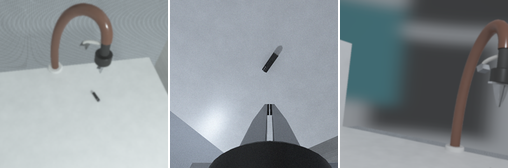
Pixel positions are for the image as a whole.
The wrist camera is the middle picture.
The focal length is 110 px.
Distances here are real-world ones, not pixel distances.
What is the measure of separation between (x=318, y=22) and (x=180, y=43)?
1.350 feet

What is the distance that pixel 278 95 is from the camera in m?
0.400

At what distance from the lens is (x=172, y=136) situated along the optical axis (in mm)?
1940

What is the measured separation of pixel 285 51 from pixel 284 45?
0.020 metres

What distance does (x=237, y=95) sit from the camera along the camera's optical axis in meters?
0.423

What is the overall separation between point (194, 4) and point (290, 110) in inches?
17.47

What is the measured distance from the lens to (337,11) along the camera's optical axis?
10.64 inches

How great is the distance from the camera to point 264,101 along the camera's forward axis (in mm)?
417

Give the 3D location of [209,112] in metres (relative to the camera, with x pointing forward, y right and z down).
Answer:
(0.473, -0.169, 0.113)

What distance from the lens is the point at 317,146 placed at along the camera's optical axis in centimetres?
54.6

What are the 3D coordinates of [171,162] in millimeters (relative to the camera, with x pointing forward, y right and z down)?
(2234, -1428, 1380)

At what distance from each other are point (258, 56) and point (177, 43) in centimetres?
24.6

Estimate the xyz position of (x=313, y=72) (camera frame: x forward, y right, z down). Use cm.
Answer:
(34.7, 19.6, -3.7)

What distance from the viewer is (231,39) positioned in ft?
1.126

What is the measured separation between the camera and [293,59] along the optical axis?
0.339 meters

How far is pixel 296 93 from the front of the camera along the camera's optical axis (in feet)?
1.265
